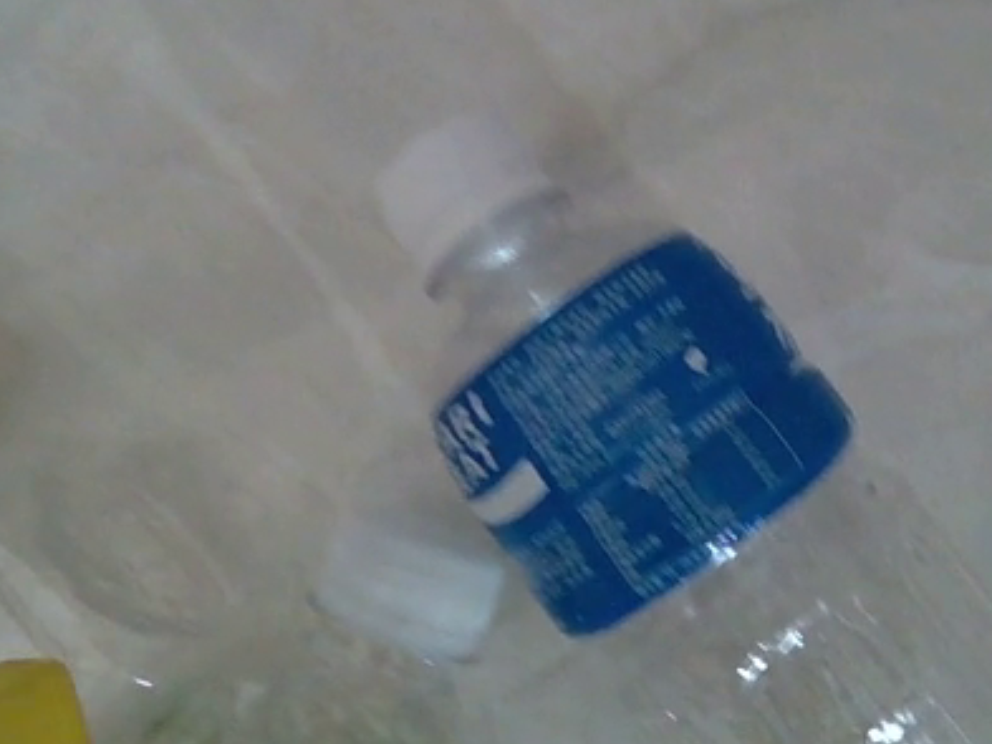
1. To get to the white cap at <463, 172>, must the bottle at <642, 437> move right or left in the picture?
left
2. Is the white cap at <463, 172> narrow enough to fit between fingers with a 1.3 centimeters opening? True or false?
False
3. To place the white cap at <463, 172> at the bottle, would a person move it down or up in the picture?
down
